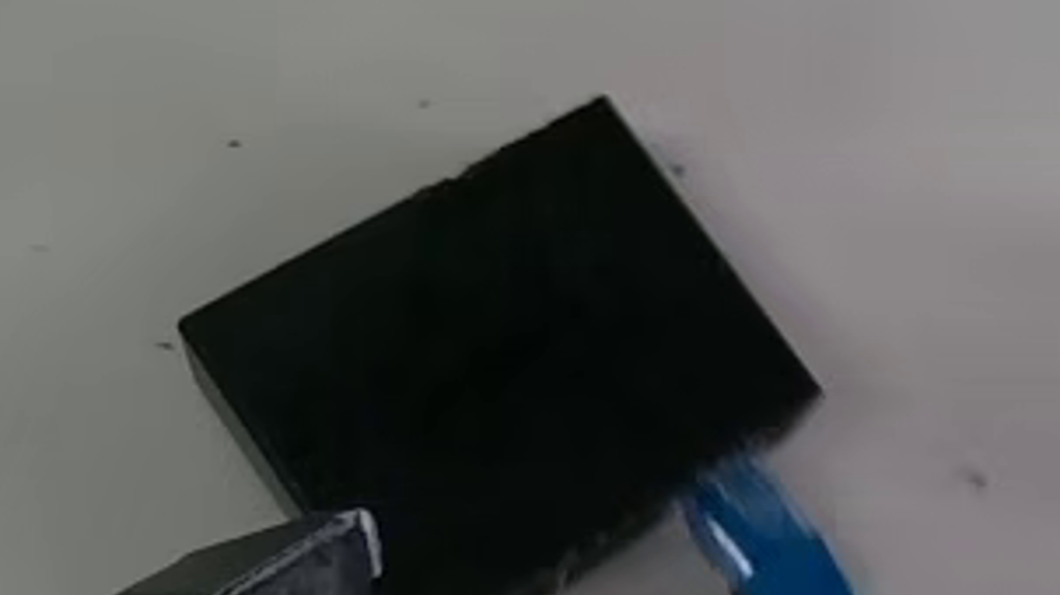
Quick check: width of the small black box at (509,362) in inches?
2.2 in.
